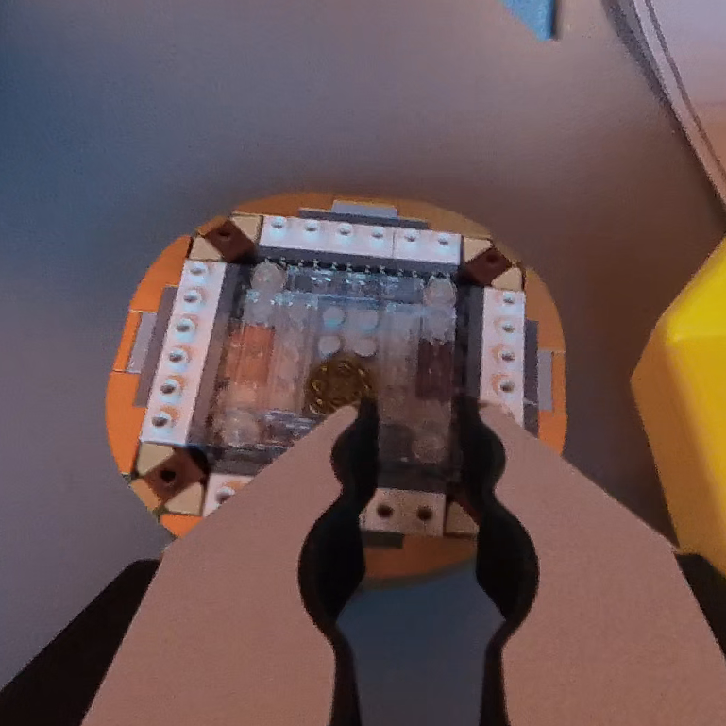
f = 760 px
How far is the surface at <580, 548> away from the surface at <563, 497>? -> 1.1 centimetres.
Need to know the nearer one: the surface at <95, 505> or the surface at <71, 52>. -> The surface at <95, 505>.
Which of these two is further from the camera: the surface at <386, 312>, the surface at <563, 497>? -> The surface at <386, 312>.
